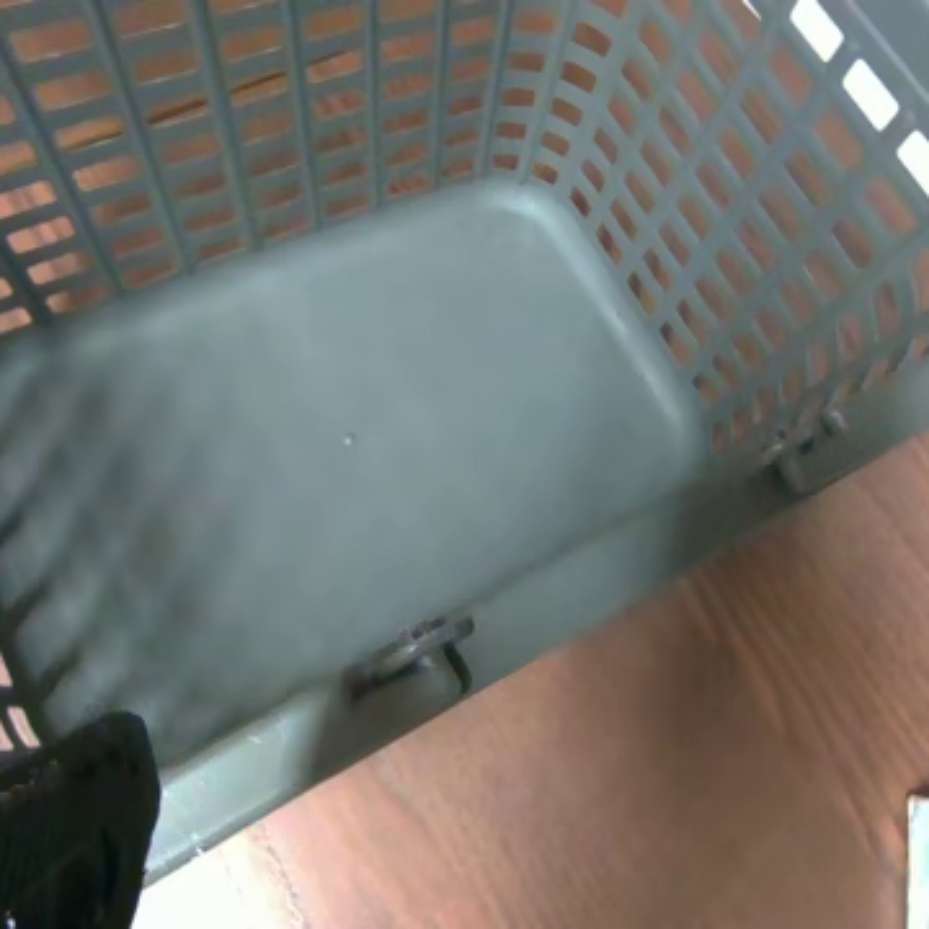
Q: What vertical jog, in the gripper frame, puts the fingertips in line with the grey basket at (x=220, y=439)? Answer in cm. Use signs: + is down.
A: 10.7
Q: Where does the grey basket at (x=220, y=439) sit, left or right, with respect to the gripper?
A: left
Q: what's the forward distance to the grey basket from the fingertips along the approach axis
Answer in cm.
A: 32.5
